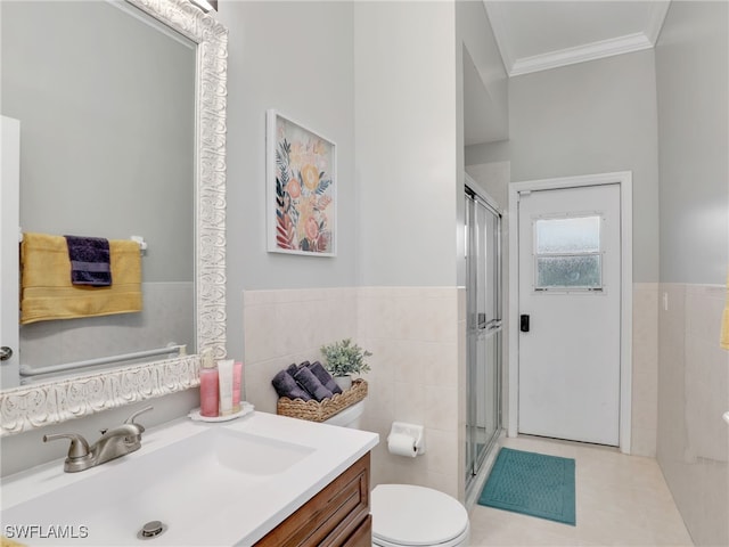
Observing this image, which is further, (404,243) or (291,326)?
(404,243)

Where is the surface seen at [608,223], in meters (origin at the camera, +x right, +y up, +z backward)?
(1.76, 0.36, -3.12)

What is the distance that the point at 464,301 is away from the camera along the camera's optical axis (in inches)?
79.5

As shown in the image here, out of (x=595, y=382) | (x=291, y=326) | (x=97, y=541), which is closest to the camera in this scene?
(x=97, y=541)

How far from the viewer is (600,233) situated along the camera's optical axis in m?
3.15

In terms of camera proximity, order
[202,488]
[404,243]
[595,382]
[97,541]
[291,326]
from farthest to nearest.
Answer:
[595,382], [404,243], [291,326], [202,488], [97,541]

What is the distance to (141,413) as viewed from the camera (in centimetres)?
103

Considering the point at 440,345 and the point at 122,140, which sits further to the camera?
the point at 440,345

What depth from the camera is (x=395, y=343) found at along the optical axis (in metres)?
2.03

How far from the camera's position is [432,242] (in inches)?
76.9

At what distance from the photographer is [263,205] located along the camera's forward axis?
154 cm

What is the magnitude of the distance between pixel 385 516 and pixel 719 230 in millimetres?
1707

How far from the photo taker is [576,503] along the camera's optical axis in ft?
7.84

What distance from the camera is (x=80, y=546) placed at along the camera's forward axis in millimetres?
770

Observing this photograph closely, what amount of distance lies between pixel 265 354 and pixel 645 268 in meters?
2.73

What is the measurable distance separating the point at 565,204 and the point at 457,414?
2071 millimetres

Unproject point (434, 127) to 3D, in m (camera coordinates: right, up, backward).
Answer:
(0.32, 0.66, -1.96)

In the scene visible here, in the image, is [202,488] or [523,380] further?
[523,380]

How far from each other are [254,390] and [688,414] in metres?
2.10

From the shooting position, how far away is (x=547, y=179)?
3273mm

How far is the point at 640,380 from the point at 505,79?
2379 millimetres

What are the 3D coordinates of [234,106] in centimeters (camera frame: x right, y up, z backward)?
(-42, 54, -142)

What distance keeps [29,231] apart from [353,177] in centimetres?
146
